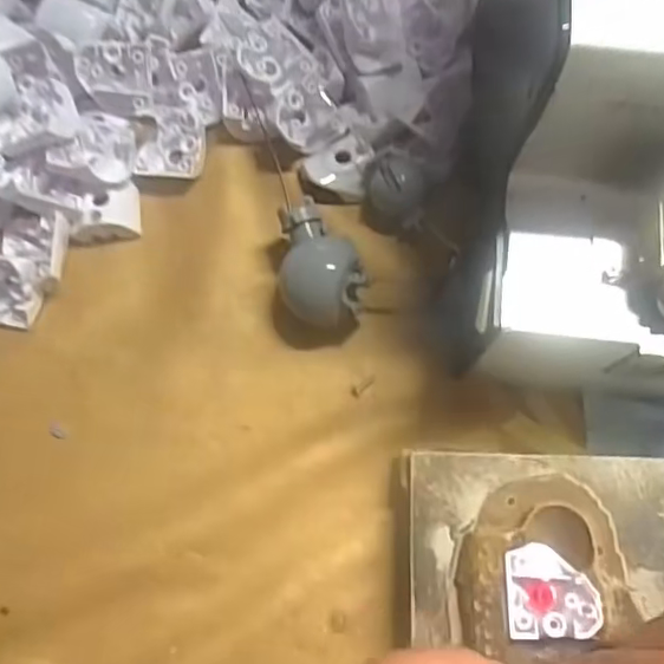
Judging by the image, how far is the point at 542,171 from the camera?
264 millimetres

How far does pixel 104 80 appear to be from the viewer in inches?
12.36

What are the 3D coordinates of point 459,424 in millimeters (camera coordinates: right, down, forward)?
(53, 39, 288)

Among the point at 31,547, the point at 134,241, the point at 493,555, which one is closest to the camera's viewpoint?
the point at 493,555

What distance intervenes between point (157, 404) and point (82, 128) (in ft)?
0.427

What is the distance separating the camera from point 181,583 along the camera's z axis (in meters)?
0.270

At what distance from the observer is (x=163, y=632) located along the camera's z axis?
0.265 metres

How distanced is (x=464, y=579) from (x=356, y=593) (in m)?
0.048

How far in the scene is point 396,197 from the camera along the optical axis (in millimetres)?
301

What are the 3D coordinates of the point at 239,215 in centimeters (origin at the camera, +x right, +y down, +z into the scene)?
(-4.4, -5.5, 32.3)

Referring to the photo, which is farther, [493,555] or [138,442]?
[138,442]

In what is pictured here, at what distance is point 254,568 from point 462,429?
102 mm

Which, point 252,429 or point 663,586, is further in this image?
point 252,429

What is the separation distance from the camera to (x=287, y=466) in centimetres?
28.3

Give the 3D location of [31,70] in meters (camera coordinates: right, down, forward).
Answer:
(-0.136, -0.119, 0.311)

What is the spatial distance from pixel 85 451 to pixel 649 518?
0.225m

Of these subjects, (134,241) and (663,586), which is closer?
(663,586)

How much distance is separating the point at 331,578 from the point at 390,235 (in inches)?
5.99

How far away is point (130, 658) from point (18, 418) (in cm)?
10.9

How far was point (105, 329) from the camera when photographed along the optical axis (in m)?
0.302

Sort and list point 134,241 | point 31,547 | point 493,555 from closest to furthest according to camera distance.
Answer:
1. point 493,555
2. point 31,547
3. point 134,241

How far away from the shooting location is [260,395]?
0.964 ft

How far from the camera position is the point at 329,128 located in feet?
1.061
